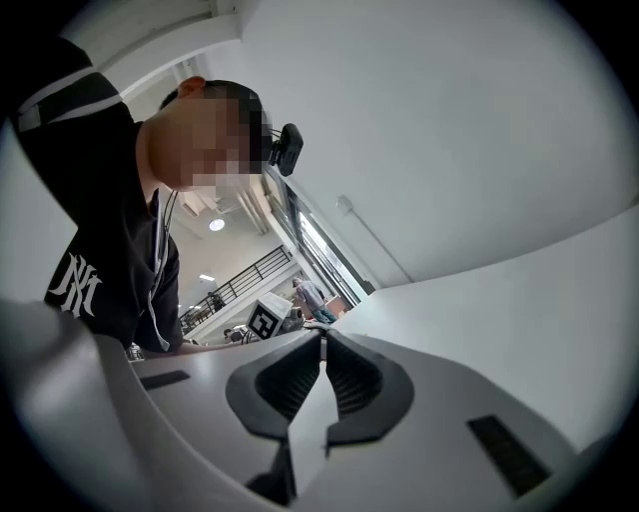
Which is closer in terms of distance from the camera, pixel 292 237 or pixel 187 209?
pixel 187 209

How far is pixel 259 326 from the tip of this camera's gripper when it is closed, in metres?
0.201

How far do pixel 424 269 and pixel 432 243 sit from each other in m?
0.148

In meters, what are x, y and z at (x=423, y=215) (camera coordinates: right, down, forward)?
(0.344, -0.132, 0.439)

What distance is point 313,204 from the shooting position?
1171 millimetres

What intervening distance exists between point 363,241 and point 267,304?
0.719m

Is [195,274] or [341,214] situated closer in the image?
[341,214]

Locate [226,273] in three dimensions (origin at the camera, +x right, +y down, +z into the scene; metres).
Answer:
(-3.864, 0.756, 5.510)

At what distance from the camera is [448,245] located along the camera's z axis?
0.406 meters

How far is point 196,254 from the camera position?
208.71 inches

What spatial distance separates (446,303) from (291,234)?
488.4cm

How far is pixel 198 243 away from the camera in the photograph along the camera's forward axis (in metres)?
5.417

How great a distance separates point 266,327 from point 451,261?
58.6cm

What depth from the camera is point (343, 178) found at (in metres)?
0.682

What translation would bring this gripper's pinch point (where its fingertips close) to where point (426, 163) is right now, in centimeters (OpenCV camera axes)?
(29.9, -30.6, 22.1)

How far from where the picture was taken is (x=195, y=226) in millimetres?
4756

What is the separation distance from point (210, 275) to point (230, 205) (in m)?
2.992

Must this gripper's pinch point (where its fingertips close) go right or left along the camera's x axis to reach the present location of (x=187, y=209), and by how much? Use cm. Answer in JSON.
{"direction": "left", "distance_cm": 351.9}

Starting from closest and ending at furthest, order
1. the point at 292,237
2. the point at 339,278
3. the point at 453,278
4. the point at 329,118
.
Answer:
1. the point at 453,278
2. the point at 329,118
3. the point at 339,278
4. the point at 292,237

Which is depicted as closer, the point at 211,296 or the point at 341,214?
the point at 341,214

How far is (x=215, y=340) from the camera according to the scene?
5248 mm

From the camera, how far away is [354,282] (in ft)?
7.913

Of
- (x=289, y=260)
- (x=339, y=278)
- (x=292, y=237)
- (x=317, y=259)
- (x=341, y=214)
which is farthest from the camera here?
(x=289, y=260)

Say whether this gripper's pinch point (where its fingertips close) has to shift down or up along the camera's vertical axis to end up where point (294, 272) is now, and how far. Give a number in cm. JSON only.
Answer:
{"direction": "down", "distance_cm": 63.0}

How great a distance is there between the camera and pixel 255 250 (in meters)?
5.901

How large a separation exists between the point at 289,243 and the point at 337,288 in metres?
2.382

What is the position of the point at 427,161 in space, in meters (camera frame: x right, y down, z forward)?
(0.292, -0.256, 0.322)
